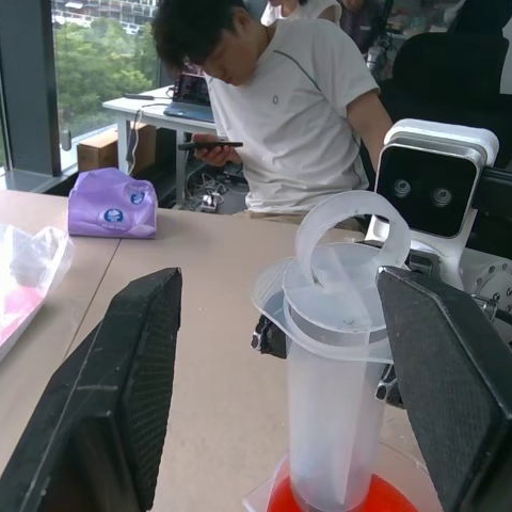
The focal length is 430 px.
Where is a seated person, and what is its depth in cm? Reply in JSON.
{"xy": [294, 107], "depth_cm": 95.3}
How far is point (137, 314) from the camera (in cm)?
7.5
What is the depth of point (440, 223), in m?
0.185
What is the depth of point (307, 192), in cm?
104.9
